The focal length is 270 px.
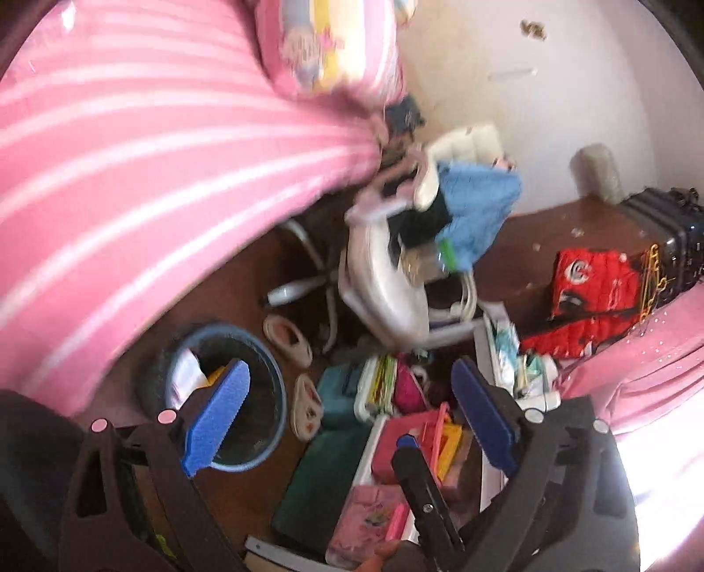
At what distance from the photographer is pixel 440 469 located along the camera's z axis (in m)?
0.580

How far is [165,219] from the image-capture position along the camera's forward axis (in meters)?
0.220

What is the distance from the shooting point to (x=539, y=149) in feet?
4.065

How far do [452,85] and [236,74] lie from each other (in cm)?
144.1

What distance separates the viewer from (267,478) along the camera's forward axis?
710 mm

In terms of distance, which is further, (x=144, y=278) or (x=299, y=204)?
(x=299, y=204)

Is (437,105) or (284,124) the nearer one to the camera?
(284,124)

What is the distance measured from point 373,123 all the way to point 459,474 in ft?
4.591

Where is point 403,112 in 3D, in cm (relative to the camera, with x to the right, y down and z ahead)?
(25.8, -83.8, 109.5)

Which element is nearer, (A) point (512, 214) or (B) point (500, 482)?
(B) point (500, 482)

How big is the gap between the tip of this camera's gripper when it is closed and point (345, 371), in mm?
1001

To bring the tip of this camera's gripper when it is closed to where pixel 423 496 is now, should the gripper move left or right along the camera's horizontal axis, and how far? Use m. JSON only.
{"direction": "right", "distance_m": 0.043}

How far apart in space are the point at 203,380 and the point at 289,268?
68.8cm

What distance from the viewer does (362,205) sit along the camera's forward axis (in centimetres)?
78.0

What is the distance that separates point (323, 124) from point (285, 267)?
64.4 cm

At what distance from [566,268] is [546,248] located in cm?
33.1

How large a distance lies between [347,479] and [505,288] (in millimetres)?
956

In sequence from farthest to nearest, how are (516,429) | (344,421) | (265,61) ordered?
(344,421), (265,61), (516,429)

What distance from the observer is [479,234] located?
1167 millimetres

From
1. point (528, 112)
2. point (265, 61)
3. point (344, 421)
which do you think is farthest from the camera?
point (528, 112)

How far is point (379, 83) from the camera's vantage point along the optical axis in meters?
0.549

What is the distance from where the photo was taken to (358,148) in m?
0.806

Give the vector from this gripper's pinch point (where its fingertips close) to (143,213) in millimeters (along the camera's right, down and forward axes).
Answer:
(-191, -103, 61)

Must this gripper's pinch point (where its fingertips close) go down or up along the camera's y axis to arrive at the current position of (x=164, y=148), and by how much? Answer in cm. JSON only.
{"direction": "up", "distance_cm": 17.7}

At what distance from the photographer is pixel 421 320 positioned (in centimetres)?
94.6

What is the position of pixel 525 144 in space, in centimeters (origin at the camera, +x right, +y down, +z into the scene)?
(109.3, -88.6, 125.8)

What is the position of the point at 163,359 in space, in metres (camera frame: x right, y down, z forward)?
(-0.289, 0.112, 0.340)
